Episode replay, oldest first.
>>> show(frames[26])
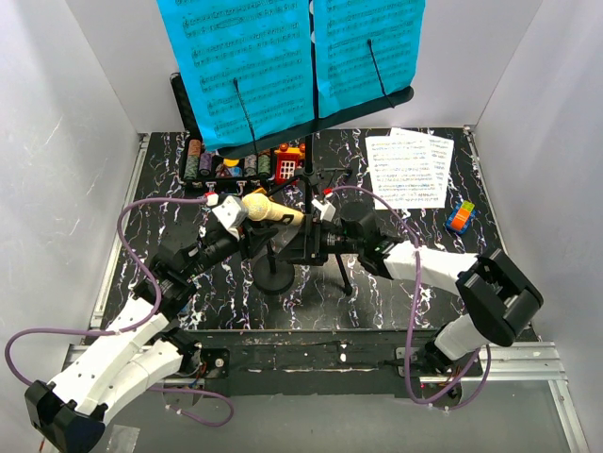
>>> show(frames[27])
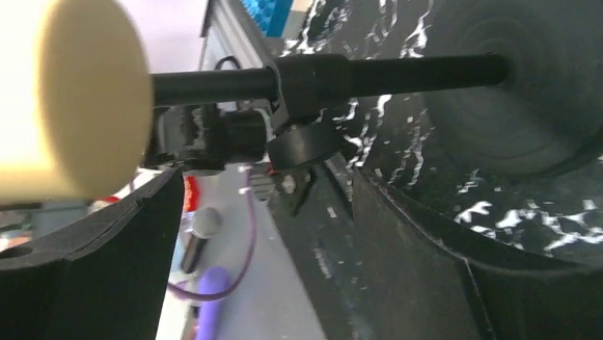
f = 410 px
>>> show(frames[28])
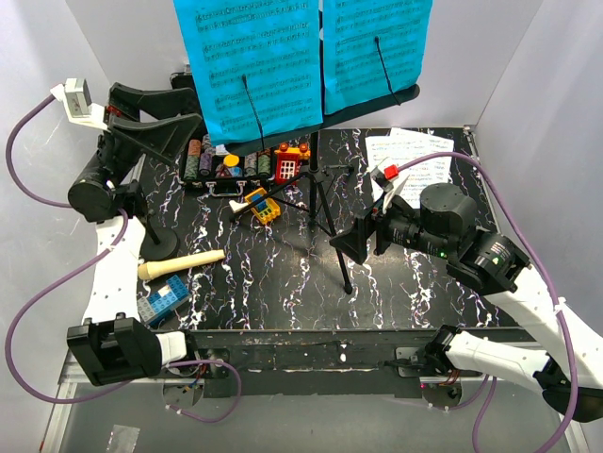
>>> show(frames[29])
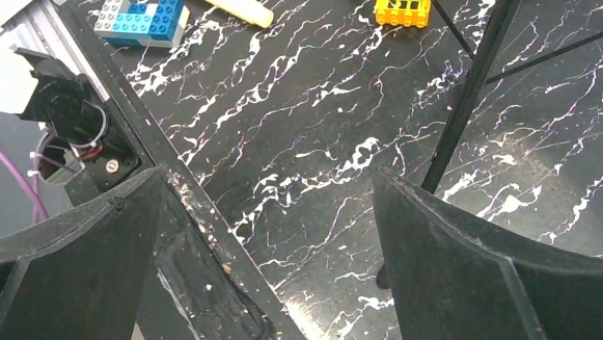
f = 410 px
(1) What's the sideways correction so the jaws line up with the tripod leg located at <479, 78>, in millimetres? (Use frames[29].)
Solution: right by 157 mm
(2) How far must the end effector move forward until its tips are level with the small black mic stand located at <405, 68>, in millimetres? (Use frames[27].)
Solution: ~51 mm
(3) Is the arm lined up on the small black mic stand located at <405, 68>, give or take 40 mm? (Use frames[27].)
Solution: no
